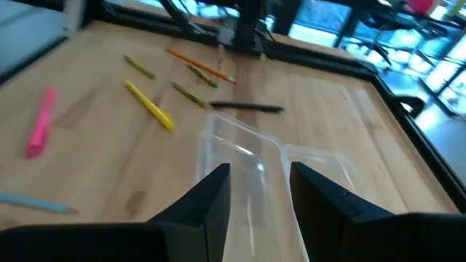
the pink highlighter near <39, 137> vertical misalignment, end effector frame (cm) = down: 5
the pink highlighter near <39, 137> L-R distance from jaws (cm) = left: 26
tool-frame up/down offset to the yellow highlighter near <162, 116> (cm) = down: 5
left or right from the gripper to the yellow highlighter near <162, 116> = left
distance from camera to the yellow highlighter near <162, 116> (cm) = 37
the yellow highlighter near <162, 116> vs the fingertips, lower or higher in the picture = higher
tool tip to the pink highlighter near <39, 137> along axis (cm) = 18
